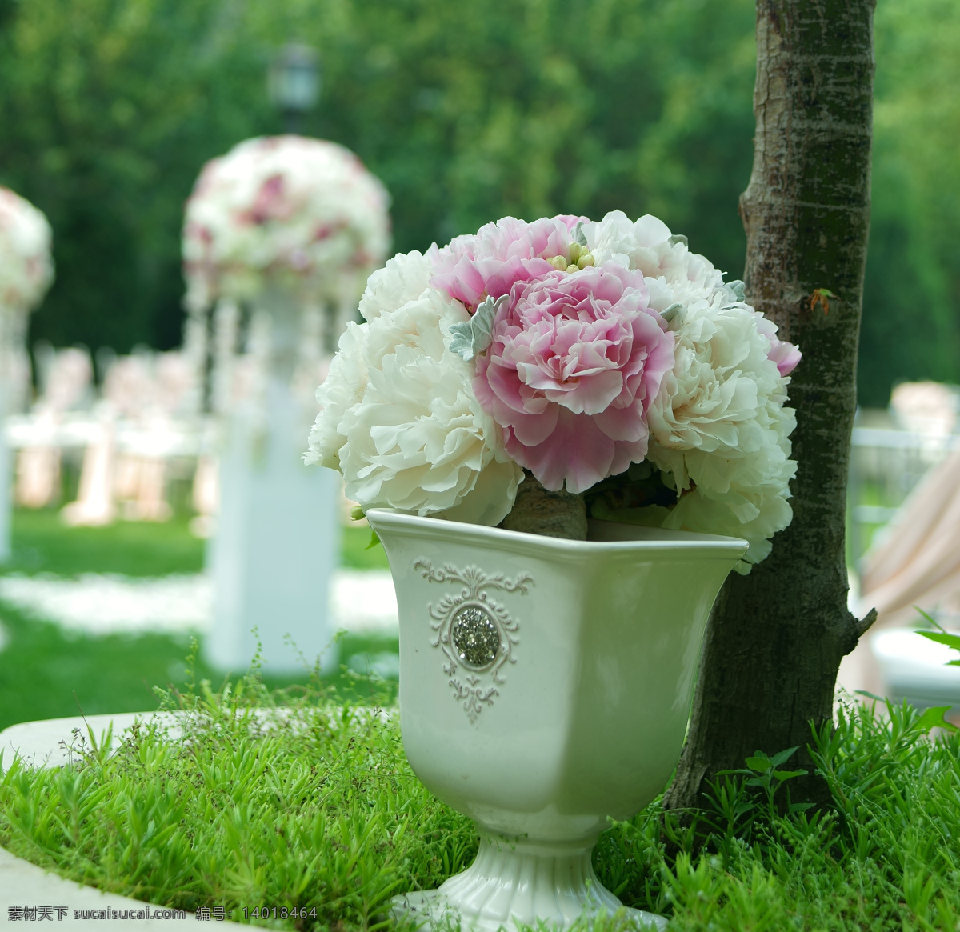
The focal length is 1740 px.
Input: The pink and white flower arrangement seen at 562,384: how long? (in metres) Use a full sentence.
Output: The true length of the pink and white flower arrangement seen at 562,384, not its pixel size, is 0.250 metres.
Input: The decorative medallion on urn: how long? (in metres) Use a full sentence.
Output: The true length of the decorative medallion on urn, not its pixel size, is 0.083 metres.
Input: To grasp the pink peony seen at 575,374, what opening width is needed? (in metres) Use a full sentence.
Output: From the image, the width of the pink peony seen at 575,374 is estimated at 0.120 metres.
